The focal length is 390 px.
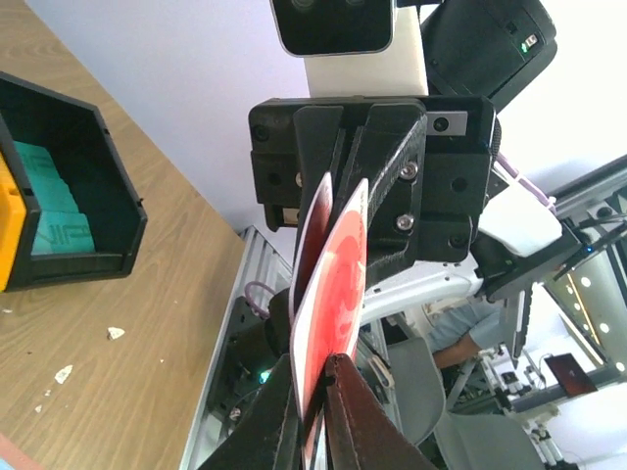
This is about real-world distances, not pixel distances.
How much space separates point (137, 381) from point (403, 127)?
0.37 m

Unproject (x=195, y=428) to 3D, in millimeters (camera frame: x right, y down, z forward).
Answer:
(-125, 202, 408)

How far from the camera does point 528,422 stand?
9.952 feet

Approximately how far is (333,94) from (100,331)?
0.33 meters

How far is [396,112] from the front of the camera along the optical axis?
13.5 cm

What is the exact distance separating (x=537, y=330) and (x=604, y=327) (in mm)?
590

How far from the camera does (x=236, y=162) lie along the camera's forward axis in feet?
2.27

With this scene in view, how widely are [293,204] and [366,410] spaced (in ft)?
0.42

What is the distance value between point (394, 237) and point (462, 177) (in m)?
0.04

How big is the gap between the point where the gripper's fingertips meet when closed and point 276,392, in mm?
25

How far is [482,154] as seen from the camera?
153 mm

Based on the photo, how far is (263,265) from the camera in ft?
2.39

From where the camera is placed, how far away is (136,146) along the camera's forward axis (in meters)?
0.57

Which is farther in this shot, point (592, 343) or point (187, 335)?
point (592, 343)

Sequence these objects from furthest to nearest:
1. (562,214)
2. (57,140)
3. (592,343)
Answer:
(592,343) > (562,214) > (57,140)

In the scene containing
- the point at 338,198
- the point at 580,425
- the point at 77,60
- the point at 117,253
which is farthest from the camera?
the point at 580,425

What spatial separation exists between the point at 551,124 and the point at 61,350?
2.573 ft

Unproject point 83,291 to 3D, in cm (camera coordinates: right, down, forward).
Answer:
(-22.5, 5.1, 37.5)

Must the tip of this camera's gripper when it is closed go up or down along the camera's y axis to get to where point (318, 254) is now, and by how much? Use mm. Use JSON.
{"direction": "up", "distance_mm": 31}

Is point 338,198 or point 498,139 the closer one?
point 338,198

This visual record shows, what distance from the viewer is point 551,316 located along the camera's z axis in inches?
155.74

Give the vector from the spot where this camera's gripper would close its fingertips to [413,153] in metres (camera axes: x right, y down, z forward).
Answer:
(0.035, -0.064, 0.038)

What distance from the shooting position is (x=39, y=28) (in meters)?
0.52

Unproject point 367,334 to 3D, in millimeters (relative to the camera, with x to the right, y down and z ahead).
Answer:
(154, 264, 1065)

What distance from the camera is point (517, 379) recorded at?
3.61 meters

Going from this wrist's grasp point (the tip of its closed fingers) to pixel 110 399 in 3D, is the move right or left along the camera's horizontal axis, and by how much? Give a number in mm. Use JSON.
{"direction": "left", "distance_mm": 182}

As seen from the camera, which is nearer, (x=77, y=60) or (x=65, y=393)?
(x=65, y=393)
